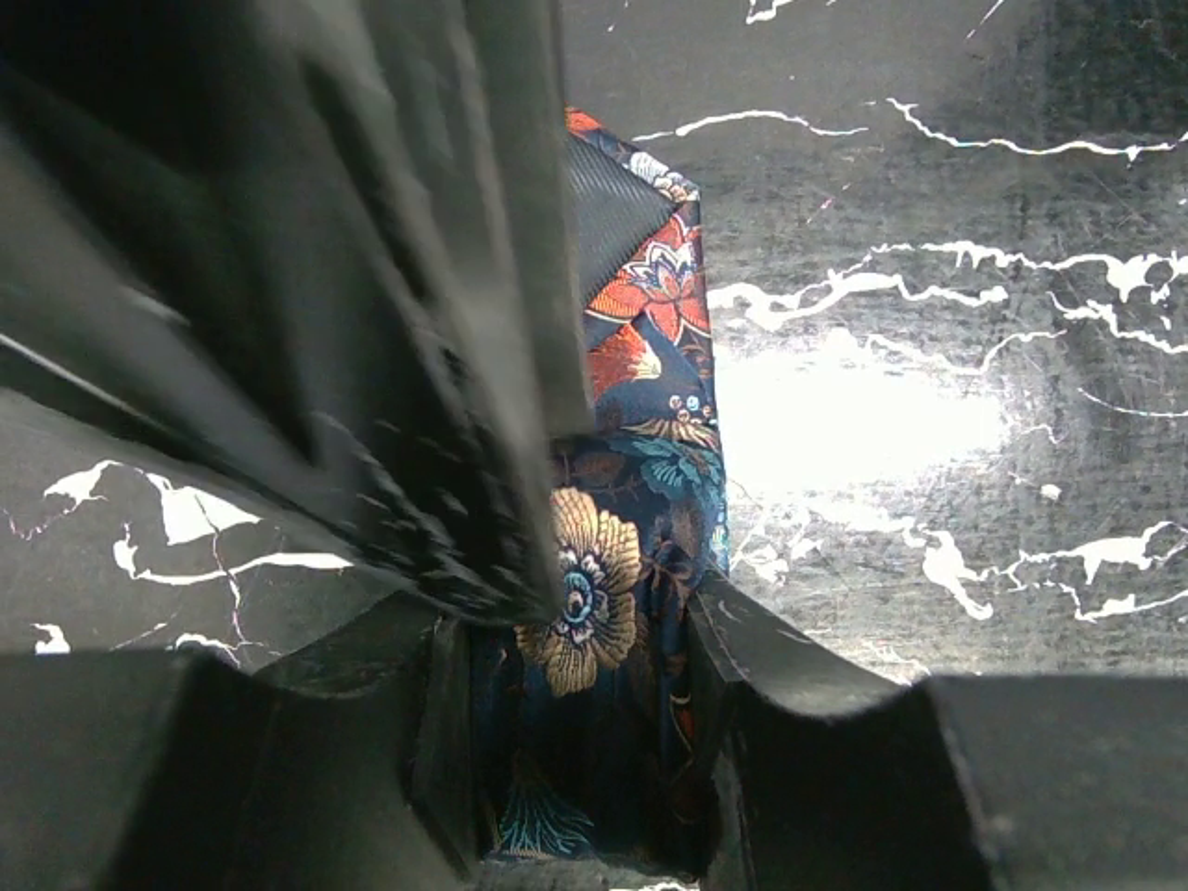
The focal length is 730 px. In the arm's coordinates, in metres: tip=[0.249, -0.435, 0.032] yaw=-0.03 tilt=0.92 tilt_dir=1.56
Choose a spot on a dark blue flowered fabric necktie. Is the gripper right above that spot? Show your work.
Dark blue flowered fabric necktie: at (583, 697)
Spot straight below the gripper: (587, 546)
Error right in the image ≈ 0.001 m
Error up in the image ≈ -0.018 m
Image right, in the arm's axes = (cos(yaw), sin(yaw)) = (cos(-0.03), sin(-0.03)) = (1.000, -0.030)
Image up, in the arm's axes = (-sin(yaw), cos(yaw)) = (0.030, 1.000)
Move = error right × image right + error up × image up = 0.001 × (1.000, -0.030) + (-0.018) × (0.030, 1.000) = (0.000, -0.018) m
Goal = tip + move = (0.249, -0.435) + (0.000, -0.018) = (0.249, -0.453) m
Length of the move = √(0.000² + (-0.018)²) = 0.018 m
Lined up (within 0.02 m)? 0.018 < 0.02, so yes
